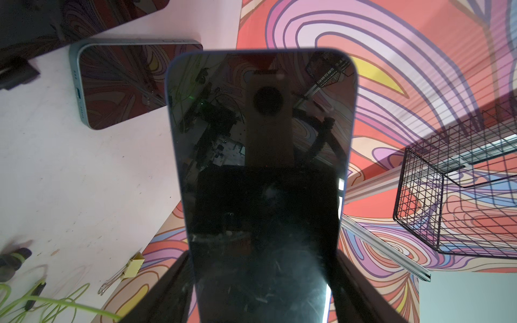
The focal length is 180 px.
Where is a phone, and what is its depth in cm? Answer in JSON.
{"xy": [119, 69], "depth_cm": 15.6}
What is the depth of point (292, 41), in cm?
33.4
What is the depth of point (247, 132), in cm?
7.5
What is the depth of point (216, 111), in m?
0.07
